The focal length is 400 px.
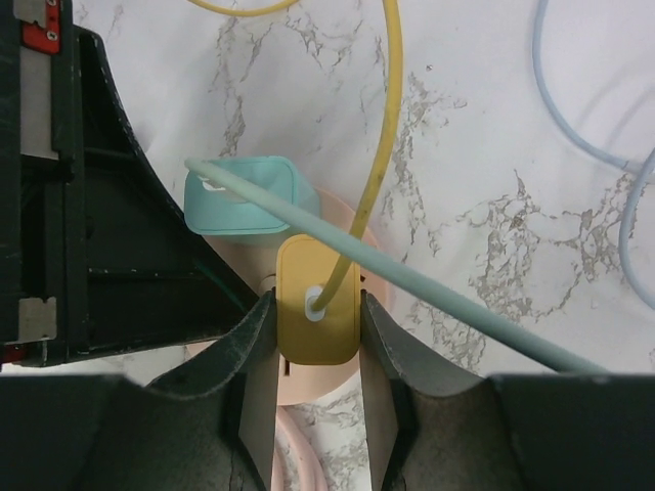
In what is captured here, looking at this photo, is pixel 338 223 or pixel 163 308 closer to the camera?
pixel 163 308

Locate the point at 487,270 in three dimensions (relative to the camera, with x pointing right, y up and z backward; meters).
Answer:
(0.077, -0.011, -0.189)

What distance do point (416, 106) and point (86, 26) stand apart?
21.9 centimetres

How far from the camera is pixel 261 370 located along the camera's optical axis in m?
0.082

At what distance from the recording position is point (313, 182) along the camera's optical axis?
0.212m

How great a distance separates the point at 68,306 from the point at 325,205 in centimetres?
11.4

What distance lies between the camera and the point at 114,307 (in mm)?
121

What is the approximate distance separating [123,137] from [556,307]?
0.621ft

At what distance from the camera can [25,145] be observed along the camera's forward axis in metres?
0.096

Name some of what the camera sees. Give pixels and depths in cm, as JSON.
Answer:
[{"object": "yellow plug", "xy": [318, 299], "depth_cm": 13.5}]

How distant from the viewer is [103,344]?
11.1 centimetres

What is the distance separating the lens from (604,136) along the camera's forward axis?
7.24 inches

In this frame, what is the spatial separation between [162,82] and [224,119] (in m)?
0.050

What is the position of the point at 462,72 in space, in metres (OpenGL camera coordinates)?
(0.069, 0.088, -0.201)

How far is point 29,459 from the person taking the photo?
0.030 meters

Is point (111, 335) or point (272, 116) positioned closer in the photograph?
point (111, 335)

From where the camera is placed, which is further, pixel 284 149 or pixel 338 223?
pixel 284 149

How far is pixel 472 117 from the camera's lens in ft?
0.649
